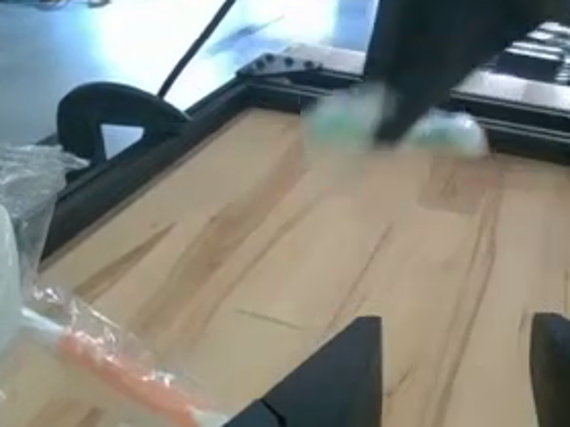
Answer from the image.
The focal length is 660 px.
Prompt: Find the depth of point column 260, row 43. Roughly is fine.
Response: Around 3242 mm.

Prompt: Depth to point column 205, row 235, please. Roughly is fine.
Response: Around 426 mm.

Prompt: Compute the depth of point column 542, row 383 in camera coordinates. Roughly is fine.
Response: Around 94 mm.

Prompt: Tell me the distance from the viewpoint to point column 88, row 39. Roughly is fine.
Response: Around 3442 mm.

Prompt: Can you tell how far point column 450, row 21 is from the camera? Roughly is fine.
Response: Around 204 mm.

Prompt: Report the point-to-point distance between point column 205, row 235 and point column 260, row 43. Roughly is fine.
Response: Around 2935 mm.

